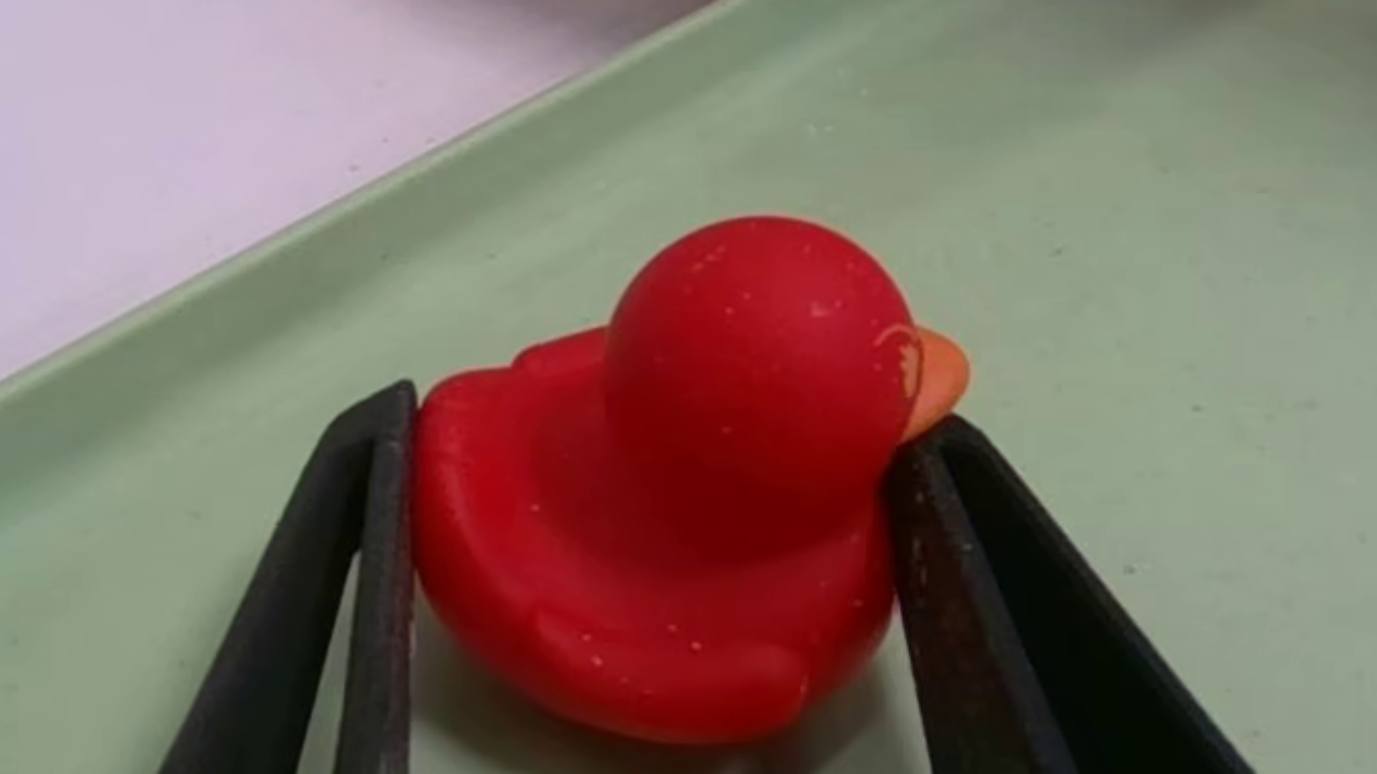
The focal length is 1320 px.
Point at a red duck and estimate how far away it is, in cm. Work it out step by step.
Location: (652, 561)
Edges: (606, 326), (823, 690)
Apparent size = sqrt((823 - 606)**2 + (690 - 326)**2) = 424 px
Physical size ~ 3.8 cm
Depth = focal length * physical size / apparent size = 1320 * 3.8 / 424 = 11.8 cm
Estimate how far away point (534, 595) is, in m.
0.120
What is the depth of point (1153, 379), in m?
0.156
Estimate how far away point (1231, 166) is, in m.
0.182
